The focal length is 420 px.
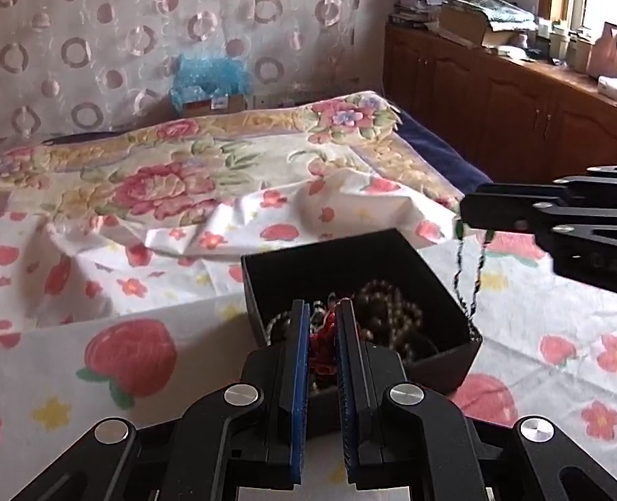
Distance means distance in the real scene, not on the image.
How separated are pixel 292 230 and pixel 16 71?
1.652 metres

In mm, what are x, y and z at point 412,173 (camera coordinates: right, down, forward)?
(283, -206, 1100)

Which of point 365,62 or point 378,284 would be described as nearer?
point 378,284

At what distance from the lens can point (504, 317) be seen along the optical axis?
329 millimetres

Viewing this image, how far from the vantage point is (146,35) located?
1.659m

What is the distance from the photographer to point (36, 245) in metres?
0.773

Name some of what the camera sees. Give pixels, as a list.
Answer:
- cloth (160, 414)
- red cord bracelet (322, 349)
- black open box (450, 345)
- chain (474, 277)

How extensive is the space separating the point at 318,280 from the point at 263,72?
1889 mm

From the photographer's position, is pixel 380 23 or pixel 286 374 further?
pixel 380 23

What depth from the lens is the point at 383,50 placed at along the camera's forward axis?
2104 millimetres

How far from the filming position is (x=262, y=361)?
0.099 m

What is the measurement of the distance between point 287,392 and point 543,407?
0.259m

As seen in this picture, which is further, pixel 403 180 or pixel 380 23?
pixel 380 23

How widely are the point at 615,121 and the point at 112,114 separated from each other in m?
2.100

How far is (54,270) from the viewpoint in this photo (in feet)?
2.145

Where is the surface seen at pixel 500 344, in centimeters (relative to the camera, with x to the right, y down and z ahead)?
(15.2, 7.8, 30.6)

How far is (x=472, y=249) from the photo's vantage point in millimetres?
402

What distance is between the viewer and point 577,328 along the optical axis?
31.2 cm
